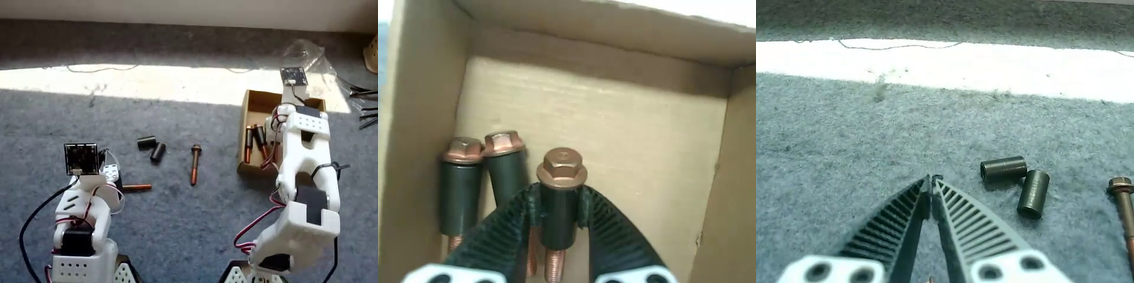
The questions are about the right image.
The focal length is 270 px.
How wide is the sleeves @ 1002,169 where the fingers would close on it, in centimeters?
1.6 centimeters
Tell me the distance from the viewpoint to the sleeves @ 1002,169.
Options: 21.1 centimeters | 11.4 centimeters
21.1 centimeters
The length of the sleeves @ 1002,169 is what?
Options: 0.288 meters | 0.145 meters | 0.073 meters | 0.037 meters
0.037 meters
